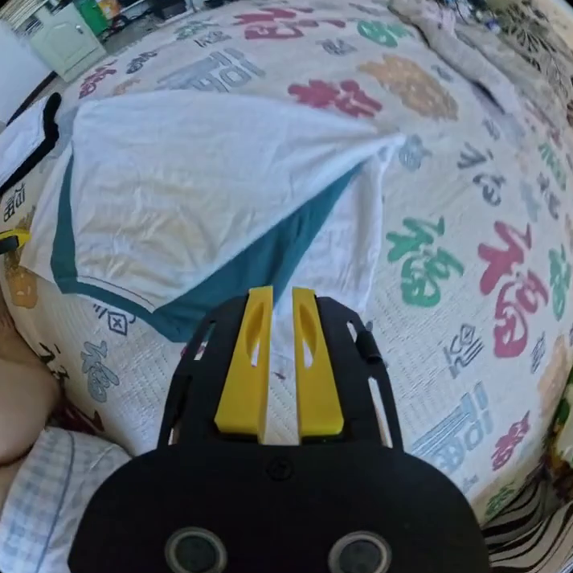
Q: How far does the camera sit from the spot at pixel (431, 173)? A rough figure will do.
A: 9 in.
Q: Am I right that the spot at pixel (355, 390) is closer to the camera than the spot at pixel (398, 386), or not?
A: Yes.
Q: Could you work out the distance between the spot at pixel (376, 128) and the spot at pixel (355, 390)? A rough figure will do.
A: 12 in.
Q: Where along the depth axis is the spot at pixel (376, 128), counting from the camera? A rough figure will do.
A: 10 in.
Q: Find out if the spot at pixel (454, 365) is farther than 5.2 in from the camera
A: Yes.
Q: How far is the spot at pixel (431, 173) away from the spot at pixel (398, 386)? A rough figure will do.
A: 11 in.
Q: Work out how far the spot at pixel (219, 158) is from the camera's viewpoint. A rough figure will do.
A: 9 in.
